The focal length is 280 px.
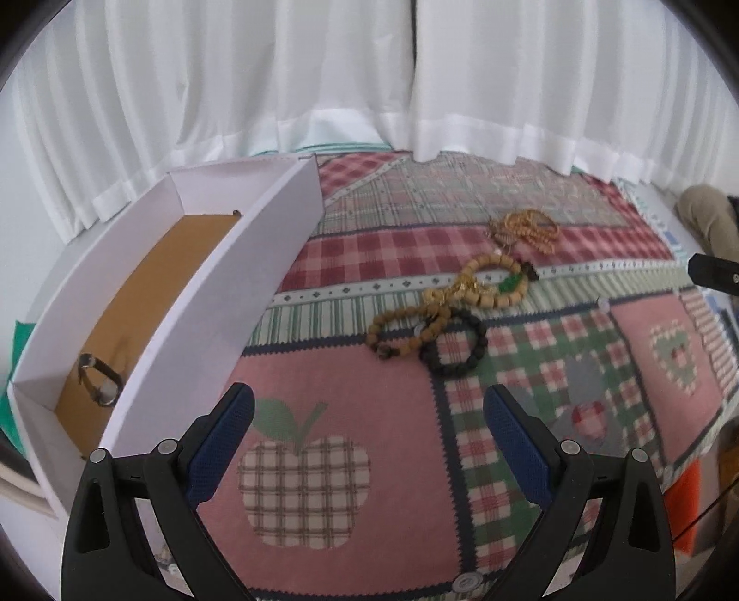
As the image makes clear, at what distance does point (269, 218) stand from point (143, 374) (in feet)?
0.631

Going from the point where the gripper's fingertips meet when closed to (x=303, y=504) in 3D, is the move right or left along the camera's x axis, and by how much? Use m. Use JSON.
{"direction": "left", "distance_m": 0.049}

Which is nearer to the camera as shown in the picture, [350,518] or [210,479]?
[210,479]

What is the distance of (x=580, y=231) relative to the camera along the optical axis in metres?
0.367

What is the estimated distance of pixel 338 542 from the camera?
15.6 cm

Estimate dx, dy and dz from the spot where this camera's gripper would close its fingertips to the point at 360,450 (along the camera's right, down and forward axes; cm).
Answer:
(-0.5, 8.0, 7.7)

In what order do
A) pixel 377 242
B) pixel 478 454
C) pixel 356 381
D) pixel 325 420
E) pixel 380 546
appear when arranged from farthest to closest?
1. pixel 377 242
2. pixel 356 381
3. pixel 325 420
4. pixel 478 454
5. pixel 380 546

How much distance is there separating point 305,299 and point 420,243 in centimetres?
16.0

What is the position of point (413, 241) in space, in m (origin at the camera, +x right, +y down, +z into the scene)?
(0.059, -0.083, 0.357)

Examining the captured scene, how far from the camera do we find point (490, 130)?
18.51 inches

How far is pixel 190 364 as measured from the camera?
19.4cm

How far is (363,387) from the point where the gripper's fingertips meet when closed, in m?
0.117

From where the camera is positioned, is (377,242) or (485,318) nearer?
(485,318)

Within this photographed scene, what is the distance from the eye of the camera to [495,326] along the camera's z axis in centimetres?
27.2

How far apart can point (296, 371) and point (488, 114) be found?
0.586 metres

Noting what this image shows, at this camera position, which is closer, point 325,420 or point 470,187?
point 325,420

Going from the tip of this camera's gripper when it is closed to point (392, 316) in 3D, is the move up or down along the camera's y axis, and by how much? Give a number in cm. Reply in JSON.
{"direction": "up", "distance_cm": 2.5}

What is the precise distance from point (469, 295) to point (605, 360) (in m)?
0.181

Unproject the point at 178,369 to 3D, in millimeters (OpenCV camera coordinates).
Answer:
(-146, 49, 181)

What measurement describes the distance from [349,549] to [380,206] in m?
0.419

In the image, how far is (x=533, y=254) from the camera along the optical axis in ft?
1.100

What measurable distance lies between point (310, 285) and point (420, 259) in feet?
0.442

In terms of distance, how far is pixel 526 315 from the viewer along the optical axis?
276 millimetres

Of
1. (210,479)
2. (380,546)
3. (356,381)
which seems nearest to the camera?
(210,479)

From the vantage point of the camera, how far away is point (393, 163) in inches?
20.07

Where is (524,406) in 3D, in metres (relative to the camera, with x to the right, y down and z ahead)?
(0.141, 0.090, 0.216)

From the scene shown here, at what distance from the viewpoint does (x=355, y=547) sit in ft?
0.505
